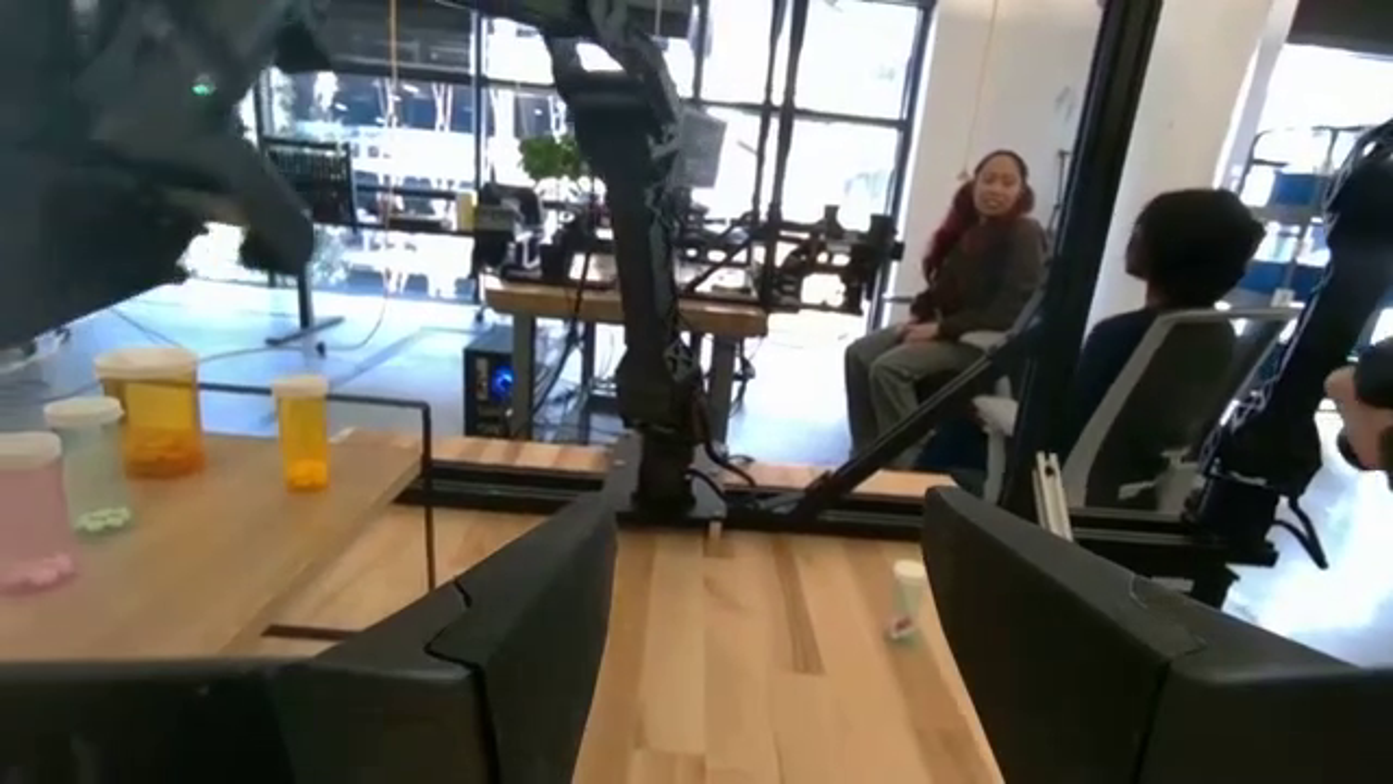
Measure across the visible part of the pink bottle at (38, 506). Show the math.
Physical span ≈ 6.8 cm
Edges: (38, 434), (38, 591)
Span in the image = 591 - 434 = 157 px
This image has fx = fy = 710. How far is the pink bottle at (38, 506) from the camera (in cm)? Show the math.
Distance = focal length · physical span / span in the image = 710 · 6.8 / 157 = 30.8 cm
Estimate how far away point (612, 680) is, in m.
0.489
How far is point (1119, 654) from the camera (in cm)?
6.2
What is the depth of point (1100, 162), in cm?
63.3
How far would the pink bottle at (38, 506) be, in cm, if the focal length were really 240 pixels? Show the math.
Distance = focal length · physical span / span in the image = 240 · 6.8 / 157 = 10.4 cm
